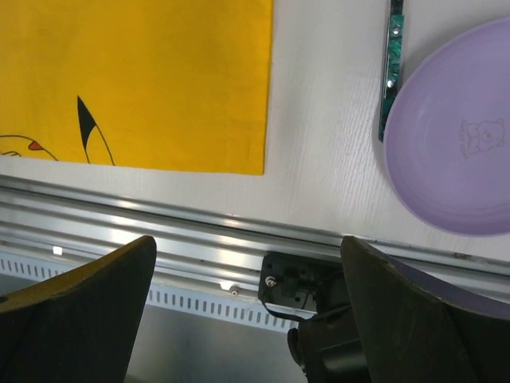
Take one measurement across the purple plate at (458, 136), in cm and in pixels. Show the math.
Actual size: about 18.0 cm
Edges: (446, 43), (446, 230)
Apparent size = 230 - 43 = 187 px
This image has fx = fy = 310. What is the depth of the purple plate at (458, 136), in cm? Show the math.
Depth = focal length * actual size / apparent size = 310 * 18.0 / 187 = 29.8 cm
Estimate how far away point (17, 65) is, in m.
0.344
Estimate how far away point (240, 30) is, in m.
0.300
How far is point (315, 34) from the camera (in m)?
0.294
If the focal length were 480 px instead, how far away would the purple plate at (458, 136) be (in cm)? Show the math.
Depth = focal length * actual size / apparent size = 480 * 18.0 / 187 = 46.2 cm
